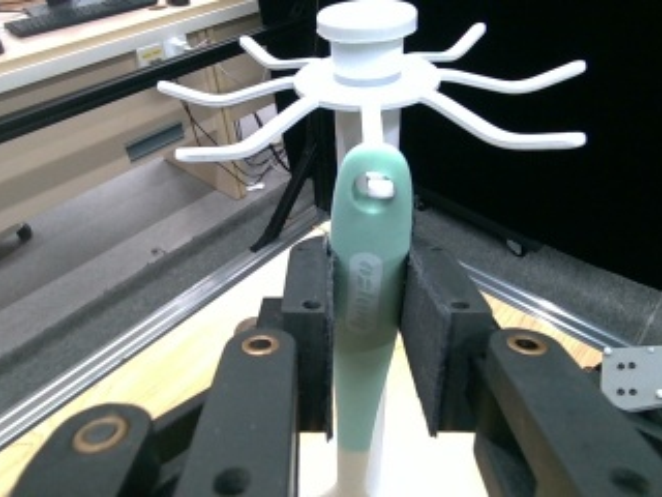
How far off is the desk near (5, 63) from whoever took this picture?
1.11 m

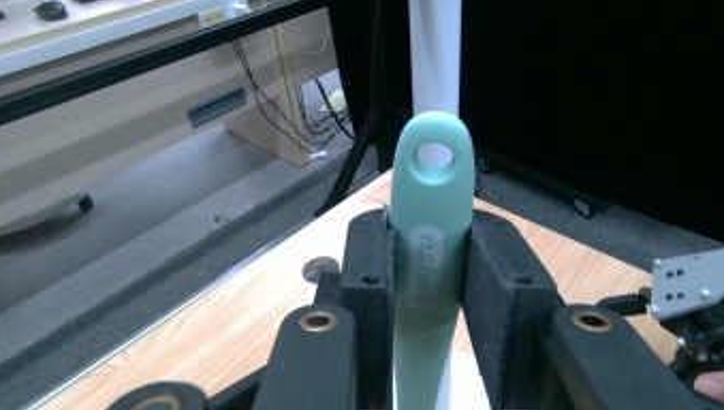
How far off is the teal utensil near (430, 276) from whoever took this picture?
0.11 m

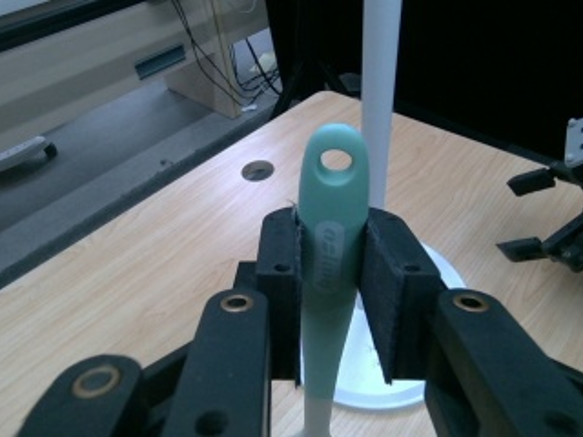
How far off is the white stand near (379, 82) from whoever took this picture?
0.21 m

